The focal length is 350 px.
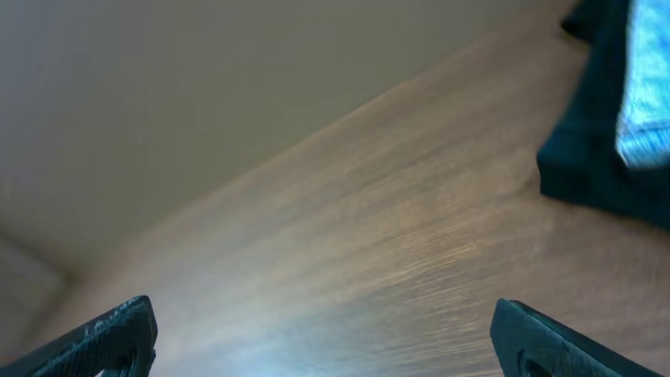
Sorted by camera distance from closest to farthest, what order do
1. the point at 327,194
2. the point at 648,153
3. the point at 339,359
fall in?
the point at 648,153
the point at 339,359
the point at 327,194

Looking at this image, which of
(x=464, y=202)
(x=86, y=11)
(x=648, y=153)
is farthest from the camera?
(x=86, y=11)

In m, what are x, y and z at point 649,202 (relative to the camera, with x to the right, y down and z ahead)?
(0.191, 0.008, 0.213)

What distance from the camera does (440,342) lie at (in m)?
0.250

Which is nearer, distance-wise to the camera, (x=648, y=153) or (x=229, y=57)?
(x=648, y=153)

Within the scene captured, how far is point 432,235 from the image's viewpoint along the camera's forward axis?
32.3cm

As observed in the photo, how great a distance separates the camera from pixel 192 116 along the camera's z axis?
63.1 centimetres

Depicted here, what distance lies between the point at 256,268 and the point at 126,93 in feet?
1.333

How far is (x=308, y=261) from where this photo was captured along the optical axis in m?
0.399

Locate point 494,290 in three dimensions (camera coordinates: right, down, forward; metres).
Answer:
(0.115, 0.074, 0.254)

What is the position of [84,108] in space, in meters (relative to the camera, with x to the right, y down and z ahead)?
(-0.453, -0.144, 0.623)

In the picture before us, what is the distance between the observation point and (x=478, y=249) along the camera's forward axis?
11.23 inches

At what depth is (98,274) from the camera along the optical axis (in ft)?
2.634

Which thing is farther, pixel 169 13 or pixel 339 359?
pixel 169 13

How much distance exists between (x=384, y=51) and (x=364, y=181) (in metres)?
0.237

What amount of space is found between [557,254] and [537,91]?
211 millimetres

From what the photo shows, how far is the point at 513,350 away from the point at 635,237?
0.671 feet

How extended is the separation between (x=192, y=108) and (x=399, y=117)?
0.367 m

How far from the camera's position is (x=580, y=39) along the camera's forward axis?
400 mm

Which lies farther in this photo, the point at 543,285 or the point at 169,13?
the point at 169,13

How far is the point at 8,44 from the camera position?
1.804ft

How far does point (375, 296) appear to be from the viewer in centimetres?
31.1

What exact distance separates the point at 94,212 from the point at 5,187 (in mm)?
181
